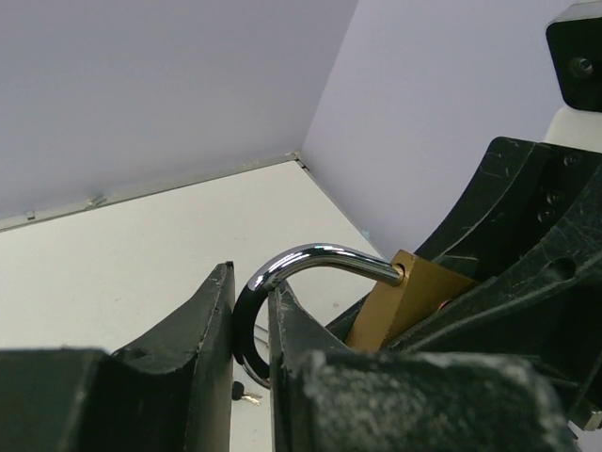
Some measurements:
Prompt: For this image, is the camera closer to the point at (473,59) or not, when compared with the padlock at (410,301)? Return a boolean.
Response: false

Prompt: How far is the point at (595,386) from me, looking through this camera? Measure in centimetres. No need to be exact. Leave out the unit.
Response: 14

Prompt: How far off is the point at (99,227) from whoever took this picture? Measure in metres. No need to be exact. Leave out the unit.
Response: 0.71

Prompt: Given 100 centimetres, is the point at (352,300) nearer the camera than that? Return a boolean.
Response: true

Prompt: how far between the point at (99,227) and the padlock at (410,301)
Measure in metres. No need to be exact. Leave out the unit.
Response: 0.70

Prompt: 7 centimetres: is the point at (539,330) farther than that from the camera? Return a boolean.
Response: true

